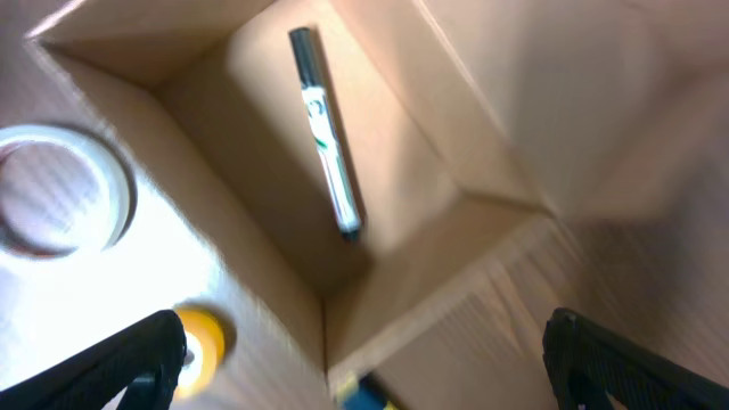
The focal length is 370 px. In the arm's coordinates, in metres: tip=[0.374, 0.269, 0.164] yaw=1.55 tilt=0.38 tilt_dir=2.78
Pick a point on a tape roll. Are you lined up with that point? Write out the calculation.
Tape roll: pixel (203, 330)
Spot straight below the gripper: (330, 234)
Offset right in the image: about -0.088 m
Offset up in the image: about -0.065 m
Image right, in the arm's axes = (cos(yaw), sin(yaw)) = (cos(1.55), sin(1.55)) = (0.021, 1.000)
Image up, in the arm's axes = (-sin(yaw), cos(yaw)) = (-1.000, 0.021)
Move = offset right * image right + offset up * image up = -0.088 * (0.021, 1.000) + (-0.065) * (-1.000, 0.021) = (0.063, -0.089) m
Goal = tip + move = (0.374, 0.269) + (0.063, -0.089) = (0.437, 0.180) m
Distance to move = sqrt(0.063^2 + (-0.089)^2) = 0.109 m
Lined up (within 0.02 m)? 0.109 >= 0.02, so no
